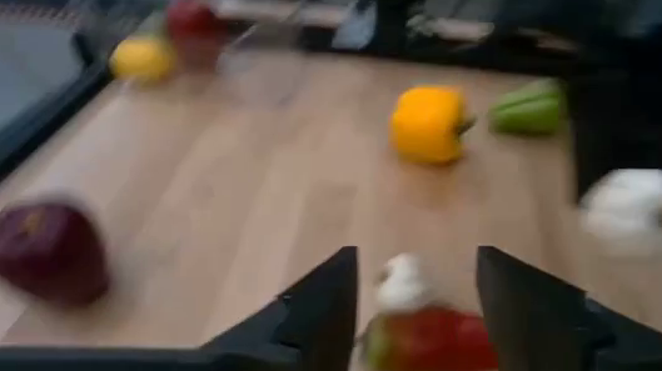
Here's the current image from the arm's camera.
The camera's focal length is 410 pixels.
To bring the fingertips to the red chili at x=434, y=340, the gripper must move 2.7 centimetres to the right, 13.1 centimetres down and 13.5 centimetres forward.
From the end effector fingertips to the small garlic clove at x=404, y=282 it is 19.7 centimetres.
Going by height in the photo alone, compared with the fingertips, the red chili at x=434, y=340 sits lower.
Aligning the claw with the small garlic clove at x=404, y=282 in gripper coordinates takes 0.7 centimetres to the right and 10.5 centimetres down.
